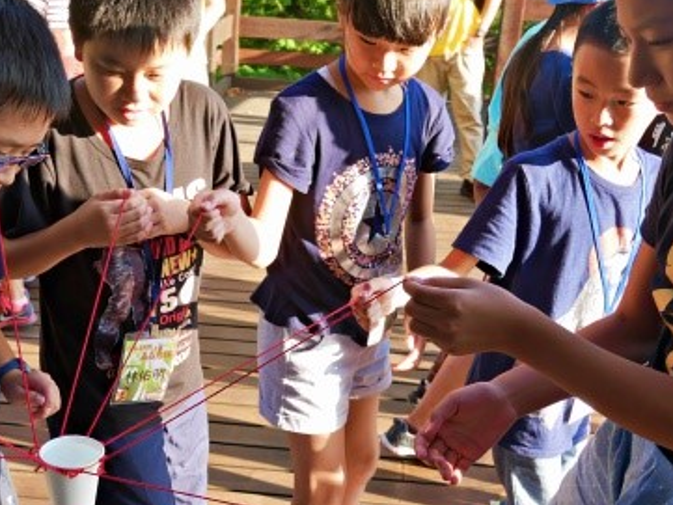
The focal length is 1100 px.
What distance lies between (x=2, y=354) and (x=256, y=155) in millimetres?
724

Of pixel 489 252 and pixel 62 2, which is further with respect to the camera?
pixel 62 2

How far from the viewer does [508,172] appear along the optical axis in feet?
7.65

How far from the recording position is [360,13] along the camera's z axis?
2.34m

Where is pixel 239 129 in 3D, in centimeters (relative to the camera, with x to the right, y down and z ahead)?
(-68, -85, 767)

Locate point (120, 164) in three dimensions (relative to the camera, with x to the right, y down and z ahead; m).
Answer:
(-0.41, -0.17, 2.09)

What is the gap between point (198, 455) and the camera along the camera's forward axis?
2369mm

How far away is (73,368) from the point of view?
7.00 ft

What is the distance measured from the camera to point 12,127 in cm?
169

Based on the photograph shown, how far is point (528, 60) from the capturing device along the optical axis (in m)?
3.17

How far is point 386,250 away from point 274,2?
31.6ft

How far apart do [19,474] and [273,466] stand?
2.73 feet

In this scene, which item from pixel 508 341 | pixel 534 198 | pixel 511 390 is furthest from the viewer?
pixel 534 198

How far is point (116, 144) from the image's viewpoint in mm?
2090

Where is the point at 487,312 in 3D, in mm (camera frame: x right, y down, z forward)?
(218, 87, 1604)

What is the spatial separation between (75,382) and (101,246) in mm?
281

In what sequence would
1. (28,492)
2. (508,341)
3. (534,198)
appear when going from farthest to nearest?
(28,492) → (534,198) → (508,341)

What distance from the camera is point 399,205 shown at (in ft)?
8.21

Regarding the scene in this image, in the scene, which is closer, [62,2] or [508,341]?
[508,341]

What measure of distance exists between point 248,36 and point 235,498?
6.60 metres

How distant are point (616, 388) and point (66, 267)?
3.58 ft

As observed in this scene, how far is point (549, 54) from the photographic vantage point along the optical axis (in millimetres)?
3126

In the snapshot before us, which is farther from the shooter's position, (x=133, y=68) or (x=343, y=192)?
(x=343, y=192)
